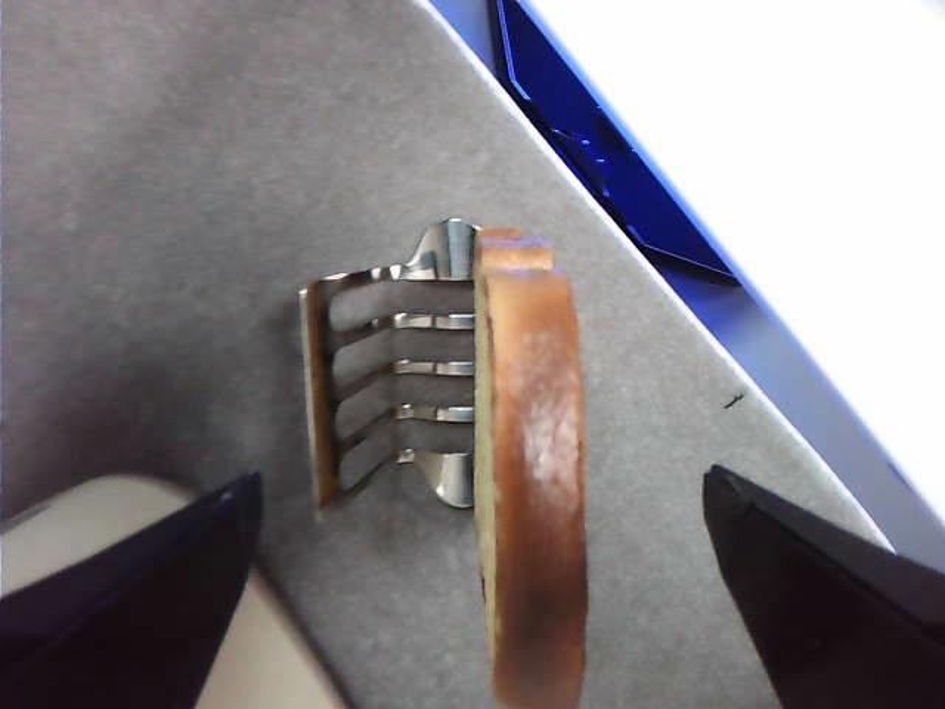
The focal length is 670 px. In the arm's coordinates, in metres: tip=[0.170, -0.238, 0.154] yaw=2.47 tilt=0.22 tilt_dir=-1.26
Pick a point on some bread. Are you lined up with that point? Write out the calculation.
Bread: at (533, 443)
Where the gripper would land: (488, 516)
Error right in the picture: about 0.008 m
Error up in the picture: about 0.015 m
Picture right, in the arm's axes = (cos(yaw), sin(yaw)) = (cos(2.47), sin(2.47)) = (-0.783, 0.622)
Picture up, in the arm's axes = (-sin(yaw), cos(yaw)) = (-0.622, -0.783)
Move = error right * picture right + error up * picture up = 0.008 * (-0.783, 0.622) + 0.015 * (-0.622, -0.783) = (-0.016, -0.007) m
Goal = tip + move = (0.170, -0.238) + (-0.016, -0.007) = (0.154, -0.245) m
Distance to move = sqrt((-0.016)^2 + (-0.007)^2) = 0.017 m
Lined up (within 0.02 m)? 0.017 < 0.02, so yes
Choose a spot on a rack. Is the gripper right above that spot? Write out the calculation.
Rack: at (377, 370)
Where the gripper would land: (488, 516)
Error right in the picture: about -0.071 m
Error up in the picture: about -0.010 m, after correcting for the viewing angle (in raw pixels, the point is above the landing spot)
Picture right, in the arm's axes = (cos(yaw), sin(yaw)) = (cos(2.47), sin(2.47)) = (-0.783, 0.622)
Picture up, in the arm's axes = (-sin(yaw), cos(yaw)) = (-0.622, -0.783)
Move = error right * picture right + error up * picture up = -0.071 * (-0.783, 0.622) + (-0.010) * (-0.622, -0.783) = (0.062, -0.036) m
Goal = tip + move = (0.170, -0.238) + (0.062, -0.036) = (0.232, -0.274) m
Distance to move = sqrt(0.062^2 + (-0.036)^2) = 0.072 m
Lined up (within 0.02 m)? 0.072 >= 0.02, so no
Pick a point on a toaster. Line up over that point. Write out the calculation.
Toaster: at (89, 517)
Where the gripper would land: (488, 516)
Error right in the picture: about -0.159 m
Error up in the picture: about -0.054 m
Picture right, in the arm's axes = (cos(yaw), sin(yaw)) = (cos(2.47), sin(2.47)) = (-0.783, 0.622)
Picture up, in the arm's axes = (-sin(yaw), cos(yaw)) = (-0.622, -0.783)
Move = error right * picture right + error up * picture up = -0.159 * (-0.783, 0.622) + (-0.054) * (-0.622, -0.783) = (0.158, -0.057) m
Goal = tip + move = (0.170, -0.238) + (0.158, -0.057) = (0.328, -0.295) m
Distance to move = sqrt(0.158^2 + (-0.057)^2) = 0.168 m
Lined up already (within 0.02 m)? 0.168 >= 0.02, so no
